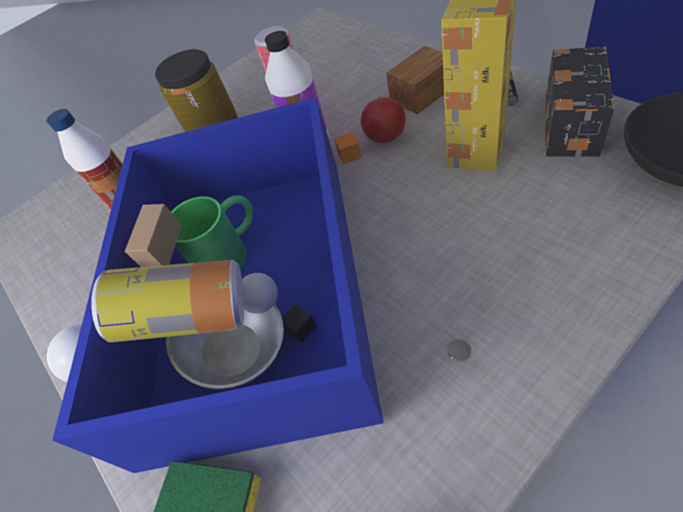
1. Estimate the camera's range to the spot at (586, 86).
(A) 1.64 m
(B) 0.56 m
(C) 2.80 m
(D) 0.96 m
(B) 0.56 m
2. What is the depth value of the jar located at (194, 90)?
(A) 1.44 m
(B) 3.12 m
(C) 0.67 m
(C) 0.67 m
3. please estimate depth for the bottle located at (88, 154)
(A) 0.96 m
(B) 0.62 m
(B) 0.62 m
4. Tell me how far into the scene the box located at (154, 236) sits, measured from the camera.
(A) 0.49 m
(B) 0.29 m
(A) 0.49 m
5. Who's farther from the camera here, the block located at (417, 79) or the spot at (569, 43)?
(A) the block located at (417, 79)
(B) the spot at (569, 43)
(B) the spot at (569, 43)
